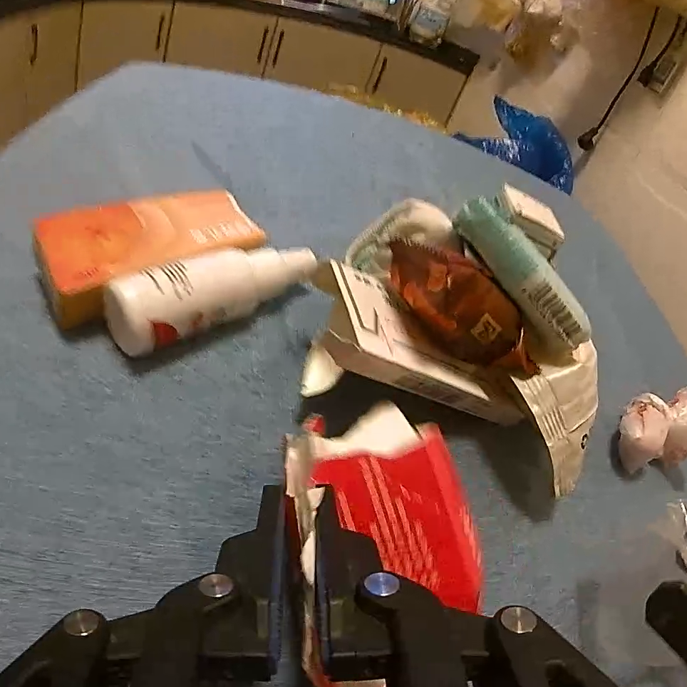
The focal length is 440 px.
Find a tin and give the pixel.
Tin not visible
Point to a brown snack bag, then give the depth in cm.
(459, 302), 14.6 cm
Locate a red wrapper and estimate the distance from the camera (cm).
(402, 515), 12.2 cm
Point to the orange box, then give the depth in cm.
(137, 237), 17.3 cm
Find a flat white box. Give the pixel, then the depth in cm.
(394, 345), 15.6 cm
